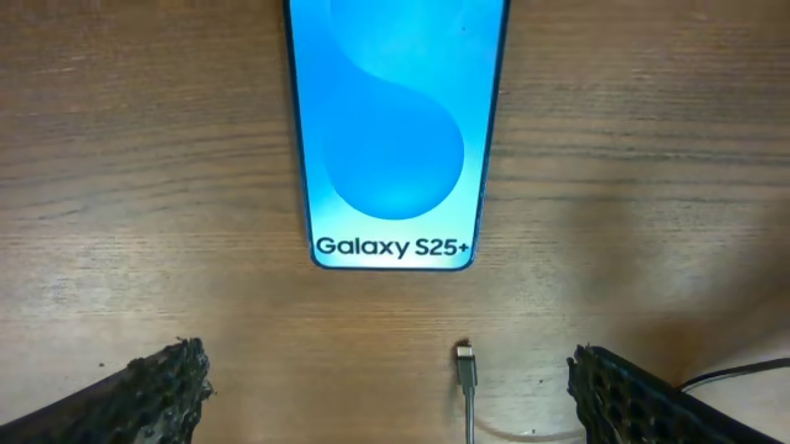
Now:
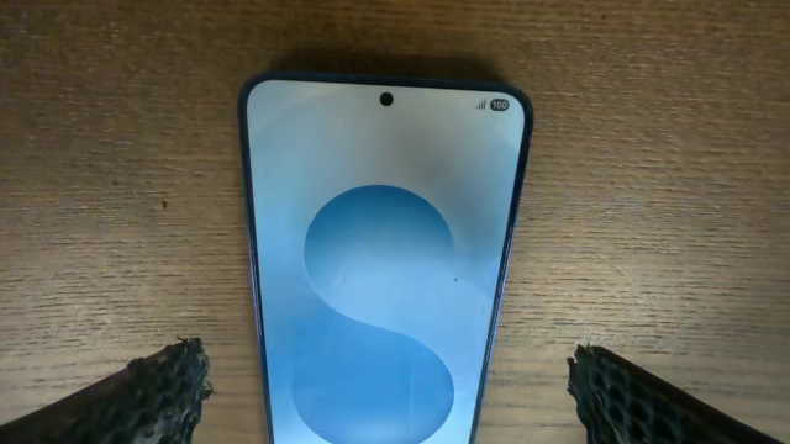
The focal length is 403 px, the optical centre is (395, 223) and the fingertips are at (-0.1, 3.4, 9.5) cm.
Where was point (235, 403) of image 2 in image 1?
[273, 182]
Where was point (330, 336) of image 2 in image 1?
[355, 96]
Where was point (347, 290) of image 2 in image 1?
[369, 44]
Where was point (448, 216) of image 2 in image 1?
out of view
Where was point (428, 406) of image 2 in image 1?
[440, 166]
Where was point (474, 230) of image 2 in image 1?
out of view
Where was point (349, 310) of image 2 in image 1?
[372, 65]
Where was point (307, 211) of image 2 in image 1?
out of view
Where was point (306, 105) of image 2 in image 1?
out of view
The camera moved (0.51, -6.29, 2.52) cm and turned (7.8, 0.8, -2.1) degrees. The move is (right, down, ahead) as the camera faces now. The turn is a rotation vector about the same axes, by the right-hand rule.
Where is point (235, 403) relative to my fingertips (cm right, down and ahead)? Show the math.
Same point in image 1: (273, 182)
Lens distortion: small
With the camera's turn undone = (273, 182) rotated by (-7.8, -0.8, 2.1) degrees = (268, 232)
Shift in y = 232 - 403 = -171 px
Pixels from centre = 232 - 223 = 9 px
Depth = (focal length · move down - pixels from centre · move ahead) / shift = (403 · (-6.29) - 9 · 2.52) / (-171) = (-2534.87 - 22.68) / (-171) = -2557.55 / (-171) = 15.0 cm
Right of the camera ≈ -6.0 cm
Down from the camera ≈ 6.8 cm
Offset = (right, down, depth) - fingertips = (-6.0, 6.8, 15.0) - (-0.1, 3.4, 9.5) = (-5.9, 3.4, 5.5) cm
Would the fingertips close on that exact spot? no
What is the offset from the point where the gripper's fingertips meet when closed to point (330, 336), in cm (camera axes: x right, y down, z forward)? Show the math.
Same point in image 1: (355, 96)
Lens distortion: small
With the camera's turn undone = (355, 96) rotated by (-7.8, -0.8, 2.1) degrees = (354, 153)
Shift in y = 153 - 336 = -183 px
Pixels from centre = 153 - 223 = -70 px
Depth = (focal length · move down - pixels from centre · move ahead) / shift = (403 · (-6.29) - (-70) · 2.52) / (-183) = (-2534.87 - (-176.4)) / (-183) = -2358.47 / (-183) = 12.9 cm
Right of the camera = (x - centre x) · depth / focal length = (330 - 395) · 12.9 / 403 = -2.1 cm
Down from the camera = (y - centre y) · depth / focal length = (336 - 223) · 12.9 / 403 = 3.6 cm
Offset = (right, down, depth) - fingertips = (-2.1, 3.6, 12.9) - (-0.1, 3.4, 9.5) = (-2.0, 0.2, 3.4) cm
Would the fingertips close on that exact spot? no
